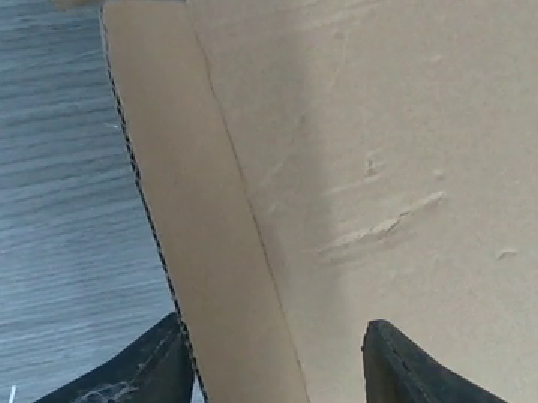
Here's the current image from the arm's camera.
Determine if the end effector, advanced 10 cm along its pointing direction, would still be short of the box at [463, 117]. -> no
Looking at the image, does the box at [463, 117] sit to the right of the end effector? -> yes
